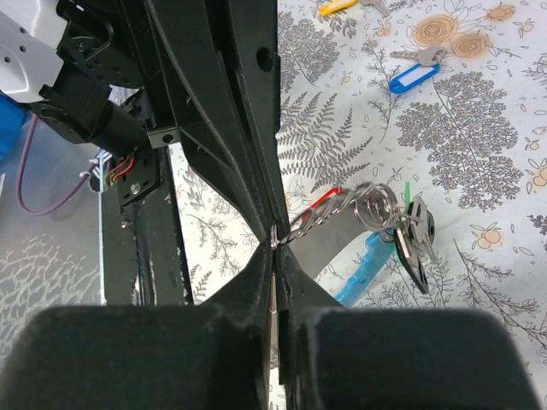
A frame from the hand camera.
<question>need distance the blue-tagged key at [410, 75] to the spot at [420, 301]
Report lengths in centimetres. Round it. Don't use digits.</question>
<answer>Twenty-one centimetres.</answer>
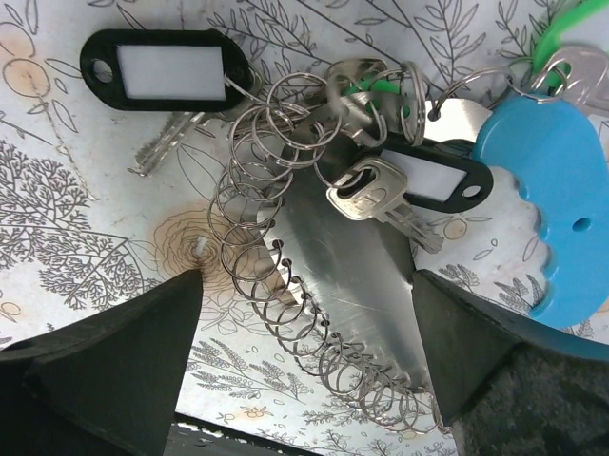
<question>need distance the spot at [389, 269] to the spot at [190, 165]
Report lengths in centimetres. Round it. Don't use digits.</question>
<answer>Nine centimetres.</answer>
